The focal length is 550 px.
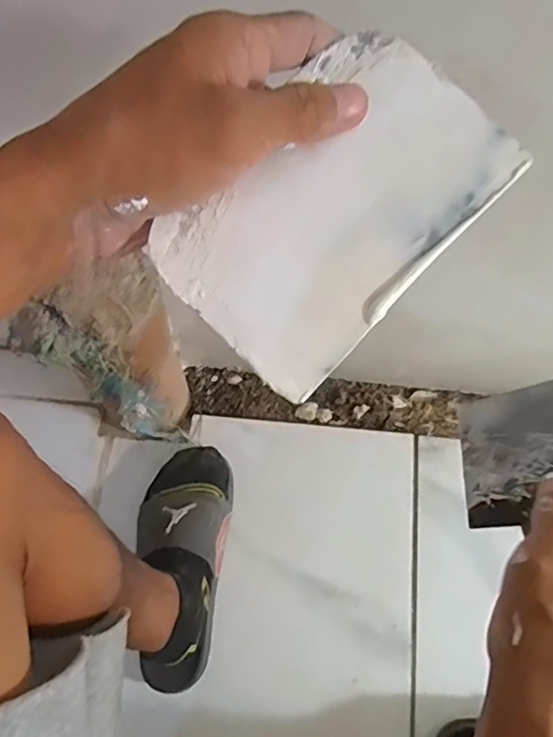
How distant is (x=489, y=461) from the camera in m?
0.375

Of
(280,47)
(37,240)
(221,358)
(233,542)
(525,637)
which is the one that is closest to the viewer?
(37,240)

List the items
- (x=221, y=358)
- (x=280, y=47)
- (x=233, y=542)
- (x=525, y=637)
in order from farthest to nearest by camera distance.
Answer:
(x=221, y=358) > (x=233, y=542) > (x=525, y=637) > (x=280, y=47)

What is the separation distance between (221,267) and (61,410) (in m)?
0.594

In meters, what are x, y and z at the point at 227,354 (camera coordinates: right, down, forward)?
(-0.067, -0.019, 0.761)

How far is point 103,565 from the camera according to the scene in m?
0.356

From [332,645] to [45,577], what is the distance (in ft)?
1.413

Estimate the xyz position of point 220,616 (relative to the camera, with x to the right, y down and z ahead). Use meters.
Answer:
(-0.067, 0.294, 0.655)

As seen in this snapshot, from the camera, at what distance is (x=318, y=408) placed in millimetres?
746

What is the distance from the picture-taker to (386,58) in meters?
0.231

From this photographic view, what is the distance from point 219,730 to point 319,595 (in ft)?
0.583

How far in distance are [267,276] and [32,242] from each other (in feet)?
0.279

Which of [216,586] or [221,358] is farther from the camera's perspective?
[221,358]

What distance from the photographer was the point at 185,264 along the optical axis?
0.700 feet

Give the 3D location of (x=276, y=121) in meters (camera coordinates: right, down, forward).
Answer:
(0.000, -0.089, 0.199)

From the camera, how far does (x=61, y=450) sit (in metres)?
0.715

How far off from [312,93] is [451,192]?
0.069 m

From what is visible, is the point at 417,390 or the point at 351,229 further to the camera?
the point at 417,390

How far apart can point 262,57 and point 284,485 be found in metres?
0.562

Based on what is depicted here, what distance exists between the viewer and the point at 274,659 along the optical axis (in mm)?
635

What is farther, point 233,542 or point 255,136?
point 233,542

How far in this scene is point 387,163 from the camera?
224 millimetres

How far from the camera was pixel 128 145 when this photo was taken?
0.184 meters
